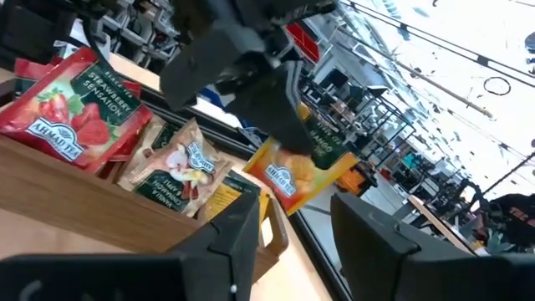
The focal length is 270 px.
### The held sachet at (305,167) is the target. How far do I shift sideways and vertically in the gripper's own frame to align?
Right 17 mm, down 31 mm.

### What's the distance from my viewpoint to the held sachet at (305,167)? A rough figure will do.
213 mm.

